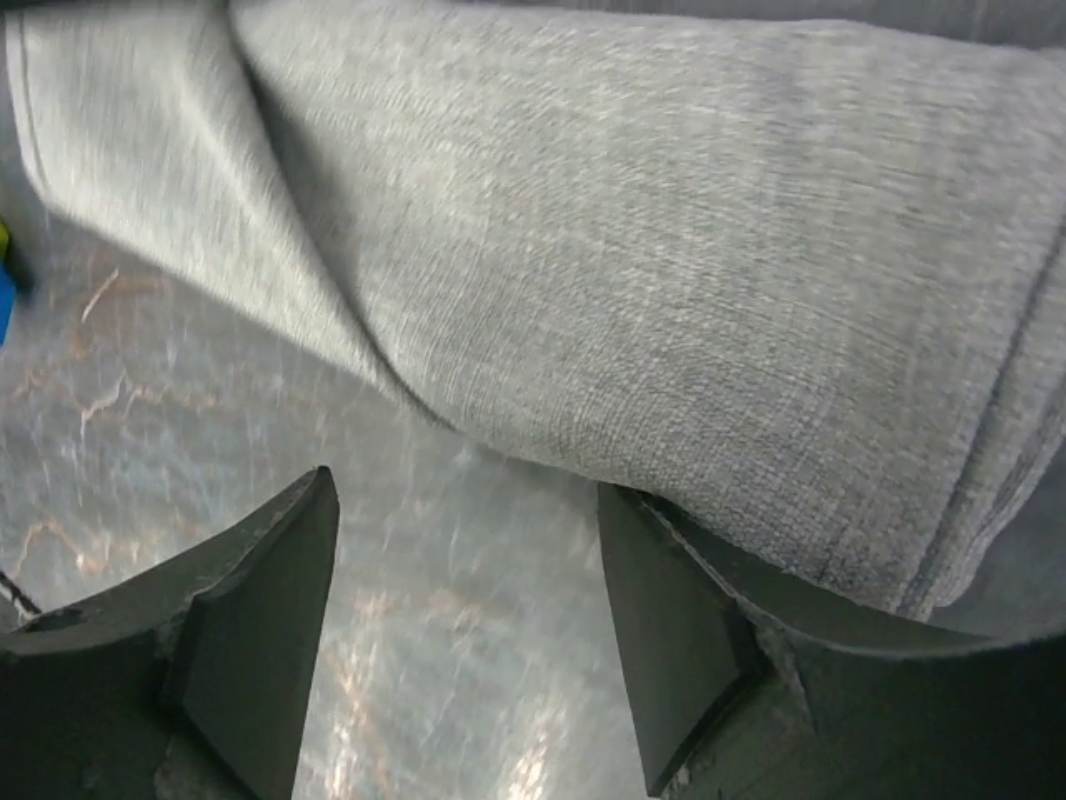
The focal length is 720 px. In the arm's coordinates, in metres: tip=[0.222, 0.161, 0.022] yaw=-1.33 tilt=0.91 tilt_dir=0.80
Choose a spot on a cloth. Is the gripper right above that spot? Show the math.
Cloth: pixel (732, 257)
Spot straight below the gripper: (520, 463)
Gap right in the image ≈ 0.050 m
Gap up in the image ≈ 0.044 m
Image right, in the arm's axes = (cos(yaw), sin(yaw)) = (cos(-1.33), sin(-1.33)) = (0.238, -0.971)
Image up, in the arm's axes = (-sin(yaw), cos(yaw)) = (0.971, 0.238)
Move = gap right * image right + gap up * image up = 0.050 * (0.238, -0.971) + 0.044 * (0.971, 0.238) = (0.055, -0.038) m
New position = tip + move = (0.222, 0.161) + (0.055, -0.038) = (0.277, 0.123) m
Distance to move = sqrt(0.055^2 + (-0.038)^2) = 0.067 m
Lined up (within 0.02 m)? 0.067 >= 0.02, so no
